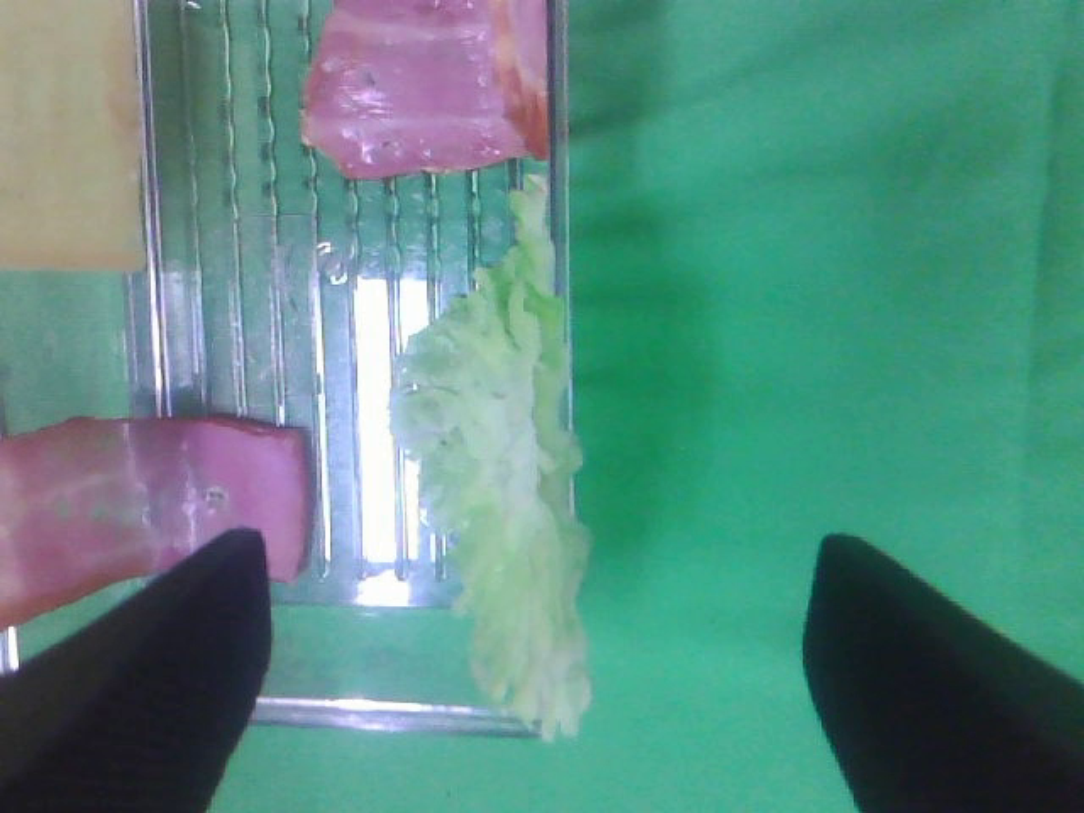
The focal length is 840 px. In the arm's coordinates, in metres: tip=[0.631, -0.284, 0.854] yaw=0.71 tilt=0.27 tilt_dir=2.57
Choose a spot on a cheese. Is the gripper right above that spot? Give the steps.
Cheese: pixel (70, 80)
Where the gripper would land: (562, 454)
Offset right in the image ~ -0.120 m
Offset up in the image ~ 0.091 m
Image right, in the arm's axes = (cos(yaw), sin(yaw)) = (cos(0.71), sin(0.71)) = (0.758, 0.652)
Image up, in the arm's axes = (-sin(yaw), cos(yaw)) = (-0.652, 0.758)
Move = offset right * image right + offset up * image up = -0.120 * (0.758, 0.652) + 0.091 * (-0.652, 0.758) = (-0.150, -0.009) m
Target = tip + move = (0.631, -0.284) + (-0.150, -0.009) = (0.481, -0.293) m
Distance to move = sqrt((-0.150)**2 + (-0.009)**2) = 0.150 m
Lined up (within 0.02 m)? 0.150 >= 0.02, so no
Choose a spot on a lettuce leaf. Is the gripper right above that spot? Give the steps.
Lettuce leaf: pixel (480, 388)
Where the gripper would land: (562, 454)
Offset right in the image ~ -0.022 m
Offset up in the image ~ 0.016 m
Image right, in the arm's axes = (cos(yaw), sin(yaw)) = (cos(0.71), sin(0.71)) = (0.758, 0.652)
Image up, in the arm's axes = (-sin(yaw), cos(yaw)) = (-0.652, 0.758)
Move = offset right * image right + offset up * image up = -0.022 * (0.758, 0.652) + 0.016 * (-0.652, 0.758) = (-0.027, -0.002) m
Target = tip + move = (0.631, -0.284) + (-0.027, -0.002) = (0.604, -0.286) m
Distance to move = sqrt((-0.027)**2 + (-0.002)**2) = 0.027 m
Lined up (within 0.02 m)? 0.027 >= 0.02, so no
